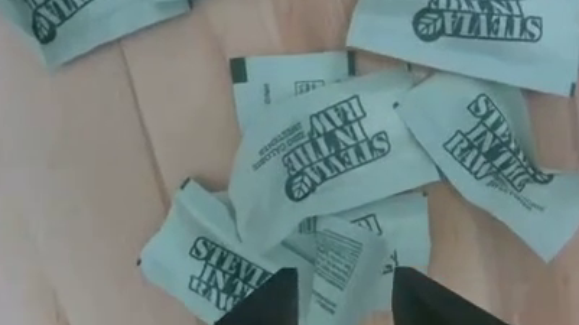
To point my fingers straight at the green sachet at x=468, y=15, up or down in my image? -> up
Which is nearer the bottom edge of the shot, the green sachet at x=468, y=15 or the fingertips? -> the fingertips
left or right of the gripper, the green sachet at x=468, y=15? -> right
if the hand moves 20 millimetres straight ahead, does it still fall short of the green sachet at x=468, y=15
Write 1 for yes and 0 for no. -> 1
